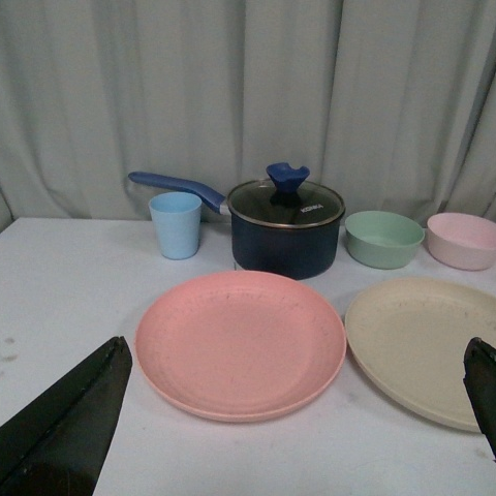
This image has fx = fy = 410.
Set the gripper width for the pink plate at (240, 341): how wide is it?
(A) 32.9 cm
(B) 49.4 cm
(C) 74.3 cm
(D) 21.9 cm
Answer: D
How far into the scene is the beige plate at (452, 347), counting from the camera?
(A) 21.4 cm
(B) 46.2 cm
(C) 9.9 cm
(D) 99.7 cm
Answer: B
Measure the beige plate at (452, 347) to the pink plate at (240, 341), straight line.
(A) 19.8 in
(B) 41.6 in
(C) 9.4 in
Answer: C
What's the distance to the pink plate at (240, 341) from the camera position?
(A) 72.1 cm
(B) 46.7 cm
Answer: B
